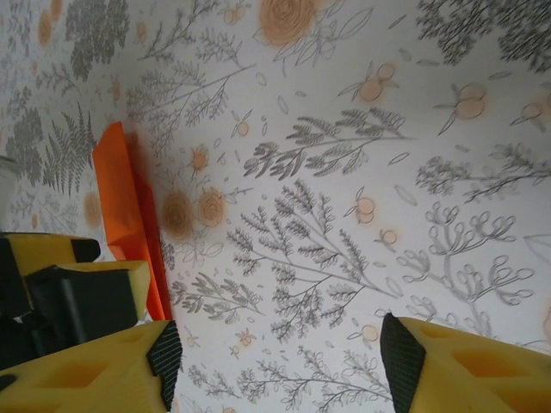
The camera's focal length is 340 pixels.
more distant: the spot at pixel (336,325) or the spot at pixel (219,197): the spot at pixel (219,197)
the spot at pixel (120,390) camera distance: 2.4 in
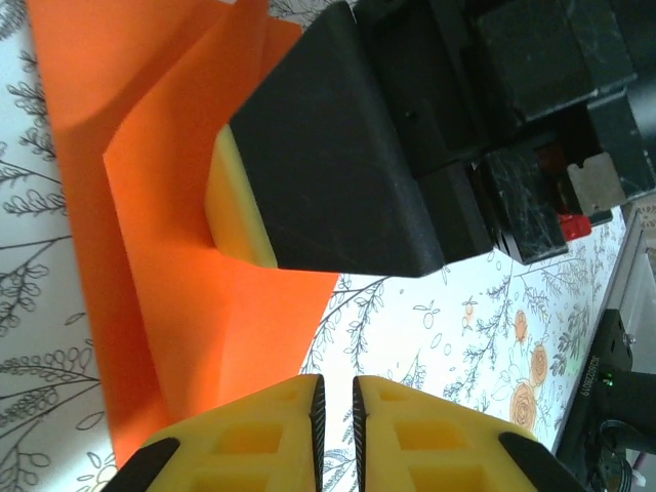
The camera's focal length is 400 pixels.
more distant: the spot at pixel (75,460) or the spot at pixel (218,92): the spot at pixel (218,92)
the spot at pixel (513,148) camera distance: 3.0 in
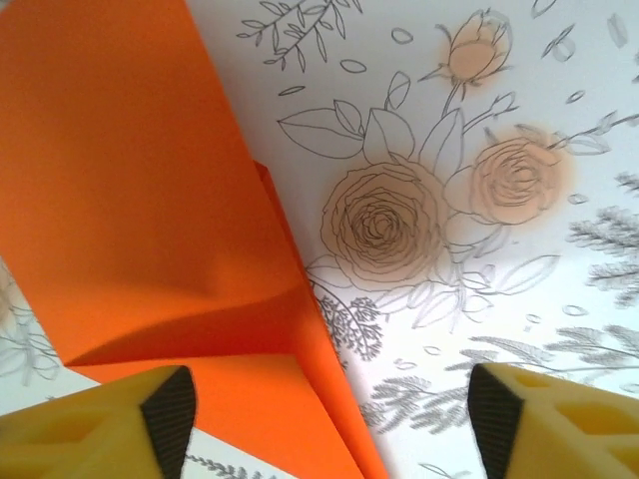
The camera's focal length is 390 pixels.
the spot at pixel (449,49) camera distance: 4.3 in
